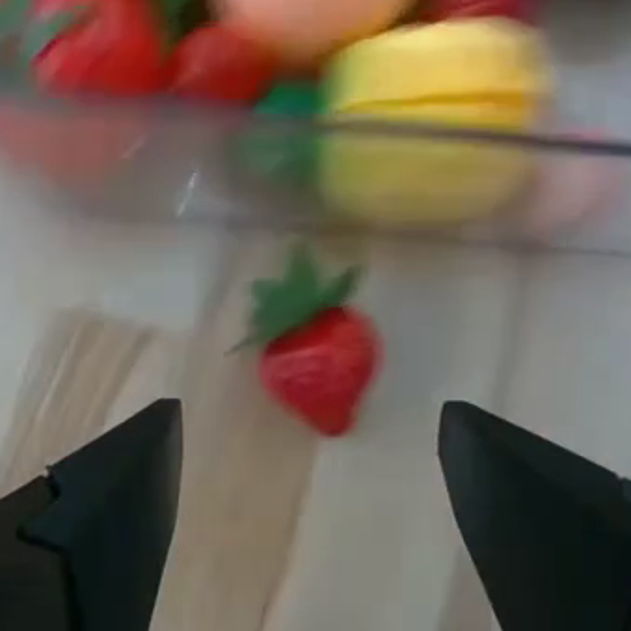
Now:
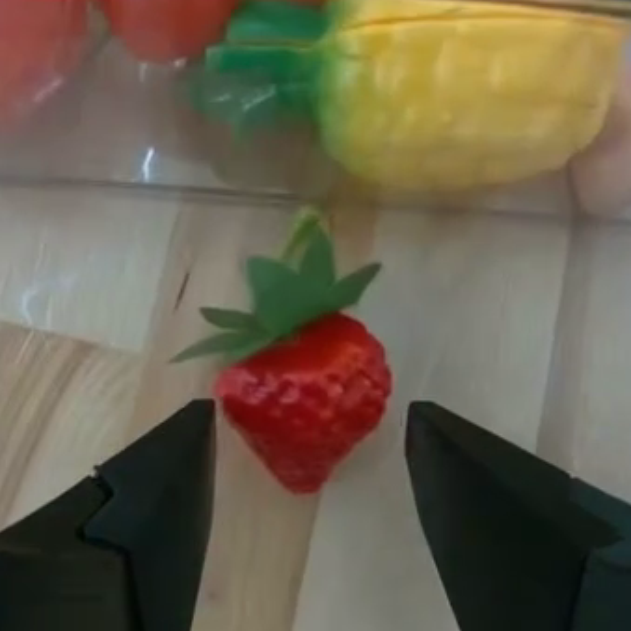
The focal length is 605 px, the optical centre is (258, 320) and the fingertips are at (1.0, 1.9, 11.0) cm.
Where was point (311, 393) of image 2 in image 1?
[320, 360]
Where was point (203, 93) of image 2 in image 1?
[240, 156]
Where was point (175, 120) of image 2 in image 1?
[220, 172]
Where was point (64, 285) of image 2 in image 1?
[135, 287]
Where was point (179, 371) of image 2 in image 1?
[219, 349]
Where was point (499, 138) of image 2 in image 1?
[444, 190]
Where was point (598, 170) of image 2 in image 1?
[528, 211]
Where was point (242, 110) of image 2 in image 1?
[267, 168]
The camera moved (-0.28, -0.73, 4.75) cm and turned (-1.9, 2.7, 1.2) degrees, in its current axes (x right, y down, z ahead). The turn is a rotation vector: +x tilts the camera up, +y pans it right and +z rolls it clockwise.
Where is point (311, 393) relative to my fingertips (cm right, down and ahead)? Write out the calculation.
Same point in image 1: (320, 360)
Lens distortion: small
Without the rotation = (320, 360) rotated by (1.9, -2.7, -1.2) degrees = (292, 339)
Disparity in y = 339 − 393 = -54 px
Pixels from centre = 339 − 320 = 19 px
Depth = (focal length × move down − pixels from centre × move ahead) / disparity = (605 × (-0.73) − 19 × 4.75) / (-54) = (-441.65 − 90.25) / (-54) = -531.9 / (-54) = 9.8 cm
Right of the camera = (x − centre x) × depth / focal length = (311 − 258) × 9.8 / 605 = 0.9 cm
Down from the camera = (y − centre y) × depth / focal length = (393 − 320) × 9.8 / 605 = 1.2 cm
Offset = (right, down, depth) − fingertips = (0.9, 1.2, 9.8) − (1.0, 1.9, 11.0) = (-0.1, -0.7, -1.2) cm
Between the fingers? maybe
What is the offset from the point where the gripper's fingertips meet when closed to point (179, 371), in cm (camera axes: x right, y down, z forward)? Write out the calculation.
Same point in image 1: (219, 349)
Lens distortion: small
Without the rotation = (219, 349) rotated by (1.9, -2.7, -1.2) degrees = (191, 330)
Disparity in y = 330 − 371 = -41 px
Pixels from centre = 330 − 320 = 10 px
Depth = (focal length × move down − pixels from centre × move ahead) / disparity = (605 × (-0.73) − 10 × 4.75) / (-41) = (-441.65 − 47.5) / (-41) = -489.15 / (-41) = 11.9 cm
Right of the camera = (x − centre x) × depth / focal length = (179 − 258) × 11.9 / 605 = -1.6 cm
Down from the camera = (y − centre y) × depth / focal length = (371 − 320) × 11.9 / 605 = 1.0 cm
Offset = (right, down, depth) − fingertips = (-1.6, 1.0, 11.9) − (1.0, 1.9, 11.0) = (-2.6, -0.9, 0.9) cm
Between the fingers? maybe
